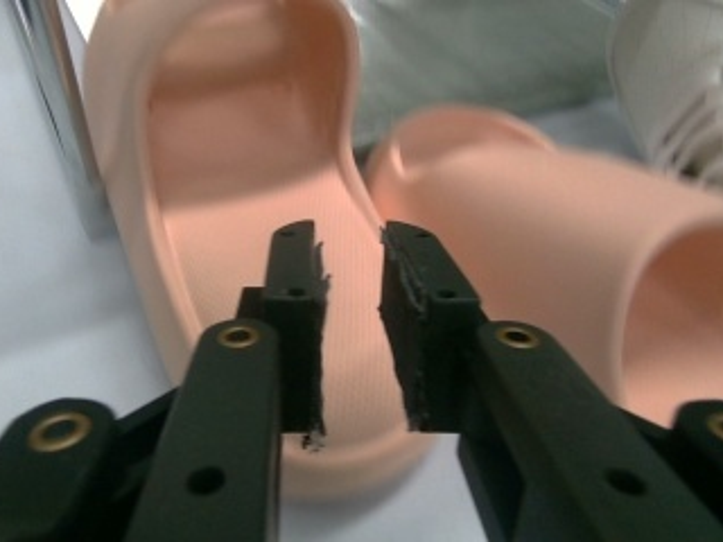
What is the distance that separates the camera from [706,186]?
21.1 centimetres

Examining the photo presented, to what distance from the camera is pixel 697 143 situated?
219 mm

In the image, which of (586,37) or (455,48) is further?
(586,37)

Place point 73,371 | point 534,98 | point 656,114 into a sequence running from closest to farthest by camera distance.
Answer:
1. point 73,371
2. point 656,114
3. point 534,98

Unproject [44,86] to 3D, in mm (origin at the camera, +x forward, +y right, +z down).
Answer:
(240, -165, -96)

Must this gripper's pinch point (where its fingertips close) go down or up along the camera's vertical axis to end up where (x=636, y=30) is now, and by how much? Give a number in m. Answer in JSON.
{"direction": "up", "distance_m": 0.126}

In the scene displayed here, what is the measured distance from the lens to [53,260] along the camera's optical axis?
0.181 meters

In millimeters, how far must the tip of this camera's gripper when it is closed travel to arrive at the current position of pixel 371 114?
189

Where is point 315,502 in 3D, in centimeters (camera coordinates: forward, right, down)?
(14.9, -1.4, 7.1)

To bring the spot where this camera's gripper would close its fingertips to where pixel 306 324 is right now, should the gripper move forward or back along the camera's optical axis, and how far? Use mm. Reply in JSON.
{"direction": "back", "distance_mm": 32}

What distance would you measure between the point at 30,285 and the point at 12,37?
187 millimetres

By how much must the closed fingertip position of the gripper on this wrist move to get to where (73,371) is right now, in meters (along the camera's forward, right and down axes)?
(0.044, -0.097, 0.032)

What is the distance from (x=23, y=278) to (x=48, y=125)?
0.095 metres

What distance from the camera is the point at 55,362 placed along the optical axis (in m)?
0.157

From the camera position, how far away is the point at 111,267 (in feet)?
0.604

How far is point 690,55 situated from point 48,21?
258 mm

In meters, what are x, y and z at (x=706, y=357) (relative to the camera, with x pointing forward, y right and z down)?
(0.190, 0.125, 0.032)

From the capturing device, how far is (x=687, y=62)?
0.764 feet

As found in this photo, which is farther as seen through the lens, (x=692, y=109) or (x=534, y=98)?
(x=534, y=98)

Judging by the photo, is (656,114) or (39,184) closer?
(39,184)

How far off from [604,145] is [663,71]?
0.062m

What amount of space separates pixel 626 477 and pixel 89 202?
19.0 centimetres

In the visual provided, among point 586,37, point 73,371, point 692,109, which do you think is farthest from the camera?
point 586,37

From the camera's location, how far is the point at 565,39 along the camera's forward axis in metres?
0.389

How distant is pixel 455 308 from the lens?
0.267ft

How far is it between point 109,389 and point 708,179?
0.239m

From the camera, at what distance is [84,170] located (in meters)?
0.168
